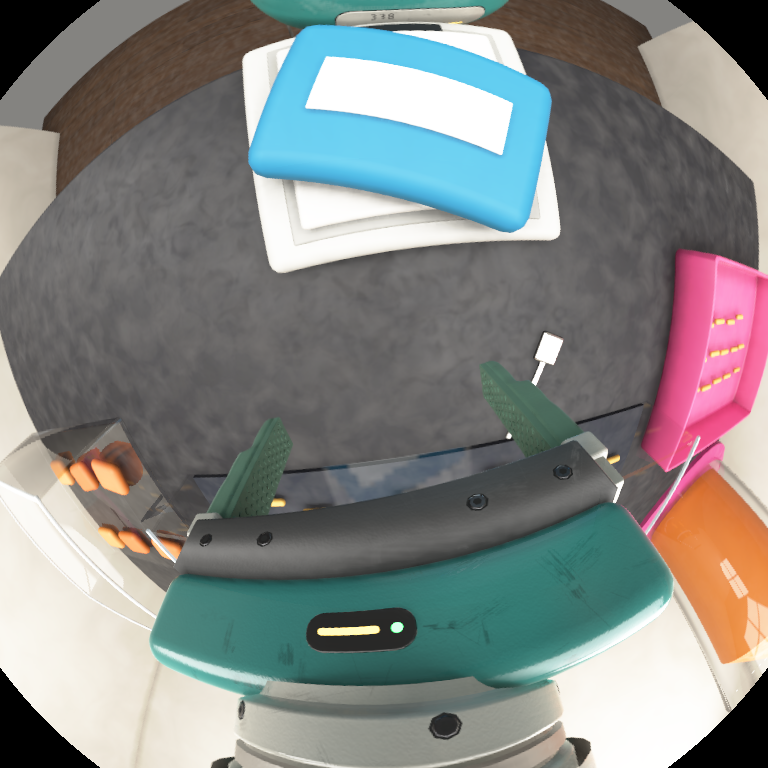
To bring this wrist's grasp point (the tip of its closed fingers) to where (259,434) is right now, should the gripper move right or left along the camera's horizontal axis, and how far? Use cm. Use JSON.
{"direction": "left", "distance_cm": 6.2}

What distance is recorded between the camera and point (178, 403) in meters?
0.34

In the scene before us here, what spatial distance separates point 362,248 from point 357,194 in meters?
0.05

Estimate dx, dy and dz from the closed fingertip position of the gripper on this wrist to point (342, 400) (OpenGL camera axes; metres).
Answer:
(-0.049, -0.008, -0.196)

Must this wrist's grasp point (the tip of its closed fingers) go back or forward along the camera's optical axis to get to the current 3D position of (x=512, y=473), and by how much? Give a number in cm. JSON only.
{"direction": "back", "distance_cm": 9.4}

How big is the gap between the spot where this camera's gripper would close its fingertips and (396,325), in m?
0.18

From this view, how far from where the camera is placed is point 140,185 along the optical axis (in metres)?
0.21

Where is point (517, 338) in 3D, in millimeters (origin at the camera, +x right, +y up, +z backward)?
(163, 55, -322)

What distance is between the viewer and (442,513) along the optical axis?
55 mm

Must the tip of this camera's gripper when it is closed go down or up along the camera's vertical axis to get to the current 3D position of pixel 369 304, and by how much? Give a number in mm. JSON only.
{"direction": "up", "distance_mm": 98}

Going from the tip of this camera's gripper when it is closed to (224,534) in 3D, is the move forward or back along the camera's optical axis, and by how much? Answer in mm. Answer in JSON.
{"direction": "back", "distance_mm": 90}

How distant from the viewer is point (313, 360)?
1.066ft

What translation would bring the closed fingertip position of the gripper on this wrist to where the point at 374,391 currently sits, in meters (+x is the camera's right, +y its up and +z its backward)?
(-0.010, 0.003, -0.192)

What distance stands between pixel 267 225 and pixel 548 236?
0.29 m

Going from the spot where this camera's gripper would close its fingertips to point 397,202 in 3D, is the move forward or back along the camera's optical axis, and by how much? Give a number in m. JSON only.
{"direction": "forward", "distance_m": 0.070}

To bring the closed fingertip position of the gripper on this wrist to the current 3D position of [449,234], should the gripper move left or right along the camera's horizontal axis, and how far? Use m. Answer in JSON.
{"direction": "right", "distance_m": 0.065}

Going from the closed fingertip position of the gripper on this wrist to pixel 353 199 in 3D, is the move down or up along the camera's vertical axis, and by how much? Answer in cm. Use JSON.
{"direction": "up", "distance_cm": 17.7}

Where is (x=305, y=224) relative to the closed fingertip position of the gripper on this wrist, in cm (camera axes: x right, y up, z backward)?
(-6.9, 15.7, -7.5)

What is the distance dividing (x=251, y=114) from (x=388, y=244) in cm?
21.3

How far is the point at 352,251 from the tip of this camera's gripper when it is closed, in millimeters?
174
